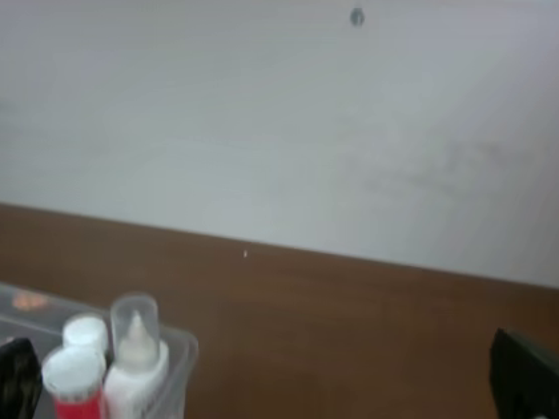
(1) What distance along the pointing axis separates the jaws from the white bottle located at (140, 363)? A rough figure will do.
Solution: 15cm.
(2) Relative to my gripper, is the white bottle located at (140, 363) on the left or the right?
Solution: Left.
